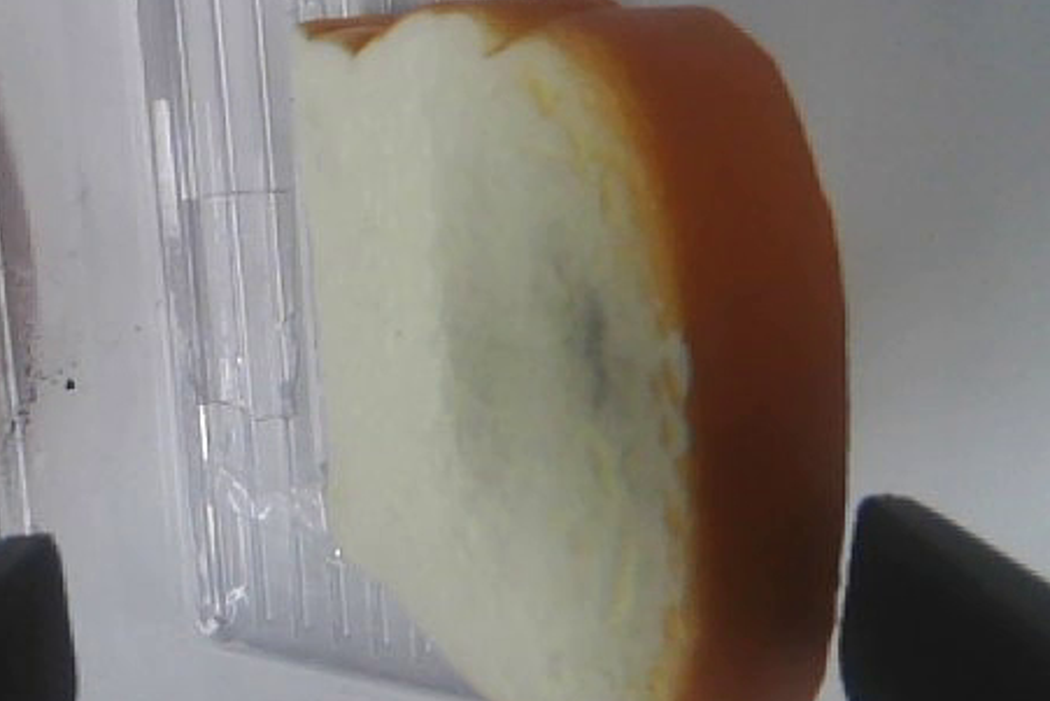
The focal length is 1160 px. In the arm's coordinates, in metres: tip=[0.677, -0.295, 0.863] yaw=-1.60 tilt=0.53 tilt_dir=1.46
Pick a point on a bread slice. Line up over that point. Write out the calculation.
Bread slice: pixel (485, 432)
Spot straight below the gripper: (585, 451)
Offset right in the image ≈ -0.021 m
Offset up in the image ≈ -0.007 m
Image right, in the arm's axes = (cos(yaw), sin(yaw)) = (cos(-1.60), sin(-1.60)) = (-0.029, -1.000)
Image up, in the arm's axes = (-sin(yaw), cos(yaw)) = (1.000, -0.029)
Move = offset right × image right + offset up × image up = -0.021 × (-0.029, -1.000) + (-0.007) × (1.000, -0.029) = (-0.006, 0.021) m
Goal = tip + move = (0.677, -0.295) + (-0.006, 0.021) = (0.671, -0.274) m
Length of the move = √((-0.006)² + 0.021²) = 0.022 m
Lined up before moving (within 0.02 m)? 0.022 ≥ 0.02, so no
